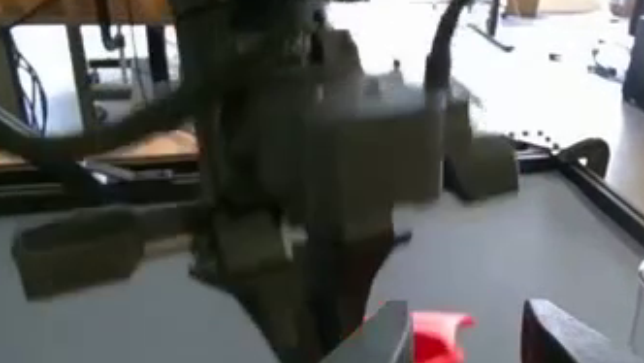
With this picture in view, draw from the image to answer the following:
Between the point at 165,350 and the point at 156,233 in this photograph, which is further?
the point at 165,350

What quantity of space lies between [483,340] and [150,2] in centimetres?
150.7

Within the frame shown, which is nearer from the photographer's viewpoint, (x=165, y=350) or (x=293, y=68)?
(x=293, y=68)

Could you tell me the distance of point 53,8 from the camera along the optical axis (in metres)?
1.720

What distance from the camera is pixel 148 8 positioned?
68.09 inches

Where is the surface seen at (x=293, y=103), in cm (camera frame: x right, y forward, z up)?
(-0.7, 19.1, 2.3)

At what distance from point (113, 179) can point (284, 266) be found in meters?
0.478

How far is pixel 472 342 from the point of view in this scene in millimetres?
439

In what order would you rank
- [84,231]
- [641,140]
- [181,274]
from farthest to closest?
1. [641,140]
2. [181,274]
3. [84,231]

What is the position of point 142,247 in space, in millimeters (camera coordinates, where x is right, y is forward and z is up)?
(-53, 200, -20)

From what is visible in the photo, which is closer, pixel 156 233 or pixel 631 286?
pixel 156 233

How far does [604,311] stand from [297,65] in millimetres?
381

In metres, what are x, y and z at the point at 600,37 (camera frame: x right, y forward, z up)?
(2.141, 4.648, 1.113)

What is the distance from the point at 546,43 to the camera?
190.66 inches

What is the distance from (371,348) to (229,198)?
0.134 metres

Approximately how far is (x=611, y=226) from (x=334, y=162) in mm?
508

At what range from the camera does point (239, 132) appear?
0.205 metres

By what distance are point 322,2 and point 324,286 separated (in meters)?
0.095

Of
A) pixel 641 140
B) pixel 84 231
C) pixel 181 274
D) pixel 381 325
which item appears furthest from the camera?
pixel 641 140

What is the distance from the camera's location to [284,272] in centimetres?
21.6

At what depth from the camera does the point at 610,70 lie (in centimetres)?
417.5

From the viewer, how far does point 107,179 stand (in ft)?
2.144

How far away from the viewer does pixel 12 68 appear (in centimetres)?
167.0
